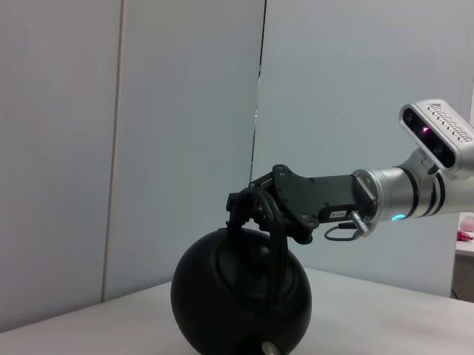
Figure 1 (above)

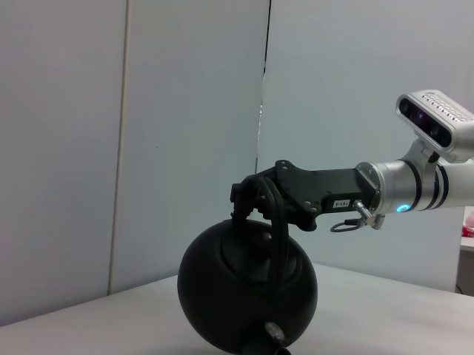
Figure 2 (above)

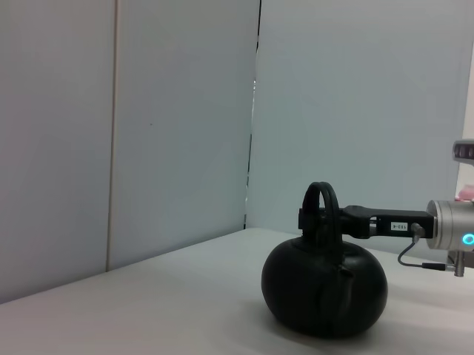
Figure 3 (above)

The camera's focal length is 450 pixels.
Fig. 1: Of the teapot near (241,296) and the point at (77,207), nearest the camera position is the teapot near (241,296).
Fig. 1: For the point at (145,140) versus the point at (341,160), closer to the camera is the point at (145,140).
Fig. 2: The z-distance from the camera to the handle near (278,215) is 36.4 cm.
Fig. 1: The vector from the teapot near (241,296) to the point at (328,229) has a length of 48.0 cm.
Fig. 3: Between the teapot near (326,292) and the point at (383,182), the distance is 47.1 cm.
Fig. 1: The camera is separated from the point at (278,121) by 92.7 cm.
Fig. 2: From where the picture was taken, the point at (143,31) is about 62.4 cm away.
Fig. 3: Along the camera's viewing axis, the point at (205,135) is 80.1 cm out.
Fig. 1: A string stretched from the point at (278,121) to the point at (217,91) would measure 17.3 cm.
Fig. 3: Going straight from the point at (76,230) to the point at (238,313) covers 23.2 cm.
